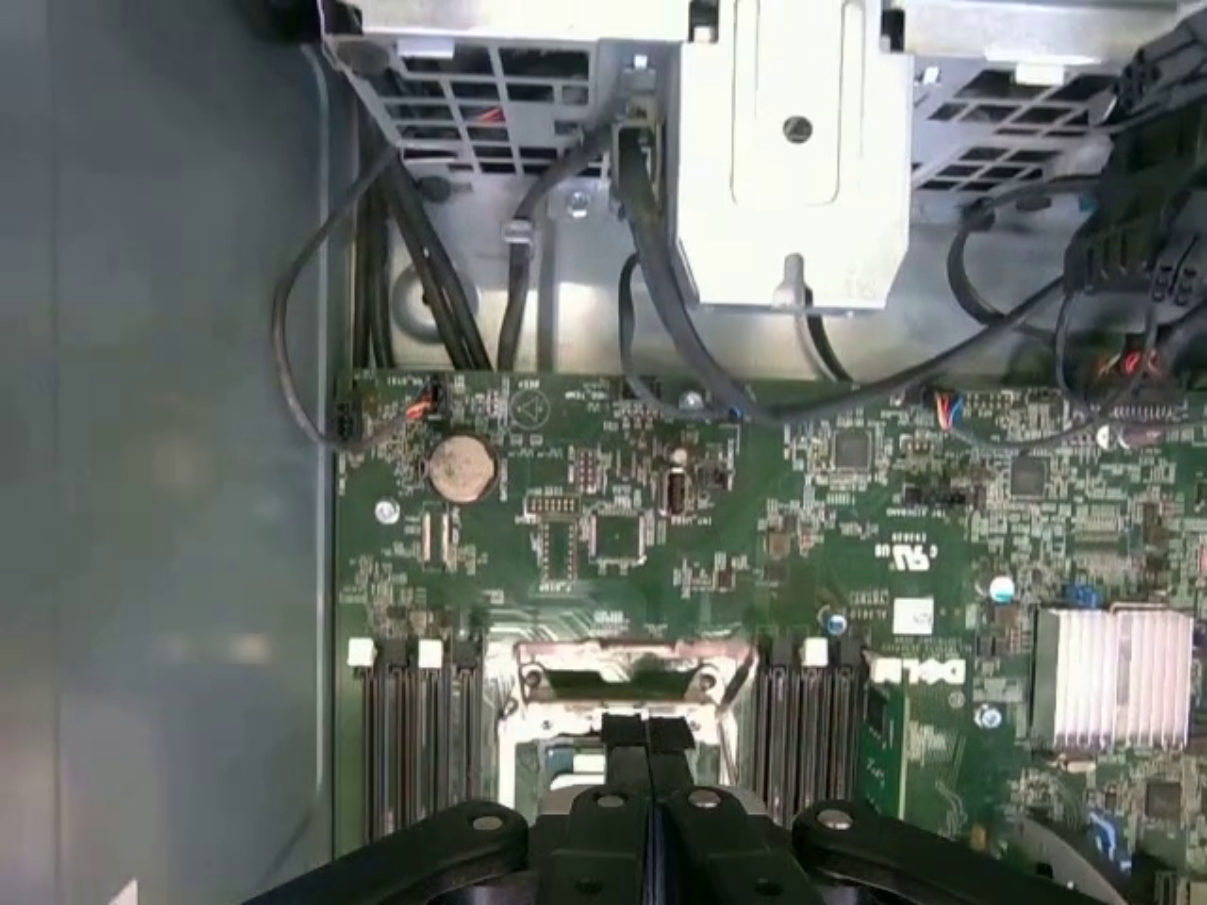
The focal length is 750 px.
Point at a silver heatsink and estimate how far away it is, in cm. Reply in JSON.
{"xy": [1113, 670], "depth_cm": 23.5}
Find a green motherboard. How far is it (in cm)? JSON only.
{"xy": [538, 510], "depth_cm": 23.8}
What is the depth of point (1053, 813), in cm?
24.7
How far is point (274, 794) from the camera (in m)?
0.199
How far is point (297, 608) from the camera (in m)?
0.212
